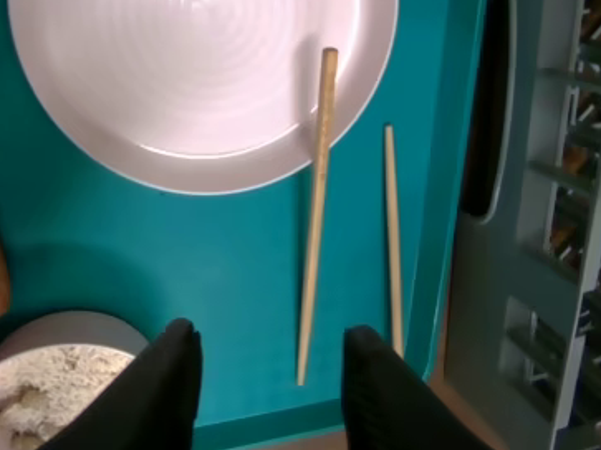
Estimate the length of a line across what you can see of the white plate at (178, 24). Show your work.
True span ≈ 18.6 cm
Edge pixels: (12, 24), (394, 24)
Apparent span = 394 - 12 = 382 px
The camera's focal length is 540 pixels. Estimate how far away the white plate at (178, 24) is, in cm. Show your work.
Depth = focal length · true span / apparent span = 540 · 18.6 / 382 = 26.3 cm
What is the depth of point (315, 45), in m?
0.29
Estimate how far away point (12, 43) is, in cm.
25.7
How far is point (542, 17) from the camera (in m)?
0.27
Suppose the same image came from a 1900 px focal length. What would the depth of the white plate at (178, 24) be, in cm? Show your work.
Depth = focal length · true span / apparent span = 1900 · 18.6 / 382 = 92.5 cm
